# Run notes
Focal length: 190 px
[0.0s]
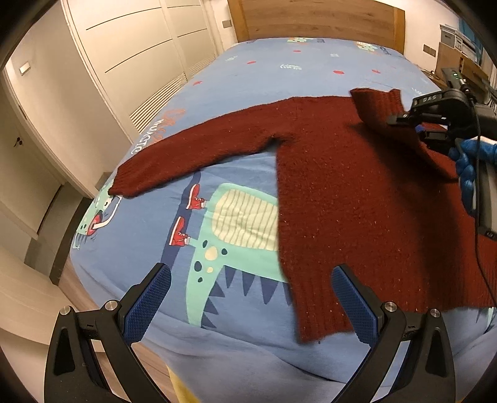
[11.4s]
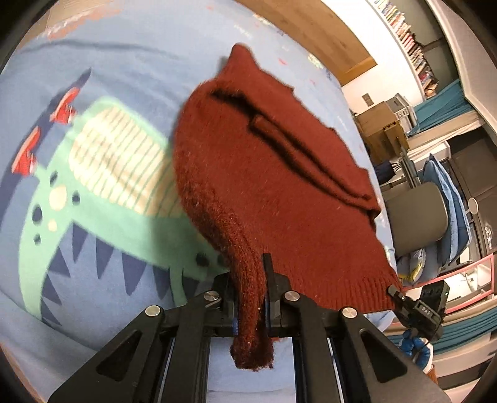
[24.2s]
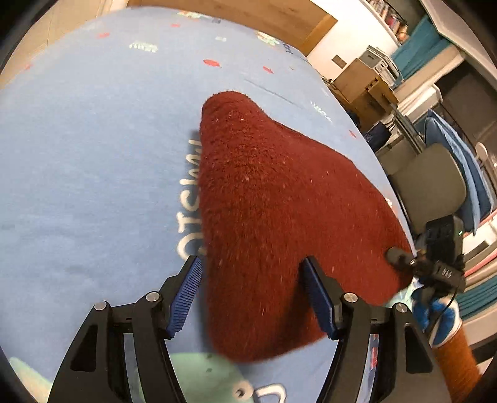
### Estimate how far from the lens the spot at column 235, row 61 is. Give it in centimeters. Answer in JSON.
{"estimate_cm": 50.1}

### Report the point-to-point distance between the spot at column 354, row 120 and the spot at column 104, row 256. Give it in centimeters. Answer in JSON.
{"estimate_cm": 201.2}

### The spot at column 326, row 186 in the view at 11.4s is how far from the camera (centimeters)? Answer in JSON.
{"estimate_cm": 24.4}

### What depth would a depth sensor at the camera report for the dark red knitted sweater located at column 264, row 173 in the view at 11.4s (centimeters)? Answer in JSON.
{"estimate_cm": 19.1}

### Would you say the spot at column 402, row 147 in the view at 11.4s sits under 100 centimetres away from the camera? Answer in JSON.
{"estimate": false}

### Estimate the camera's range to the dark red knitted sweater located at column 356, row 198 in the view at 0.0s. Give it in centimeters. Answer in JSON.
{"estimate_cm": 22.1}

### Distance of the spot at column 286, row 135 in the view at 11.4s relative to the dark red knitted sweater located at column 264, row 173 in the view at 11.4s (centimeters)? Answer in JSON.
{"estimate_cm": 6.8}

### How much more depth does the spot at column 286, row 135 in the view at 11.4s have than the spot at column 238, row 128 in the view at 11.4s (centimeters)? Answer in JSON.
{"estimate_cm": 3.0}

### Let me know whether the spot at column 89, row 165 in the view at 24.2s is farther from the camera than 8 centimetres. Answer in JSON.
{"estimate": true}

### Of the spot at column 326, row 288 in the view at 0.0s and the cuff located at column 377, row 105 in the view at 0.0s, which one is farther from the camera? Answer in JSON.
{"estimate": "cuff located at column 377, row 105 in the view at 0.0s"}

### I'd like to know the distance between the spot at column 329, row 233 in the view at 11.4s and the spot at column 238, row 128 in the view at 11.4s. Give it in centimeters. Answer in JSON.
{"estimate_cm": 16.3}

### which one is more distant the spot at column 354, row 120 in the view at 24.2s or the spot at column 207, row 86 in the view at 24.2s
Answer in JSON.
{"estimate": "spot at column 354, row 120 in the view at 24.2s"}

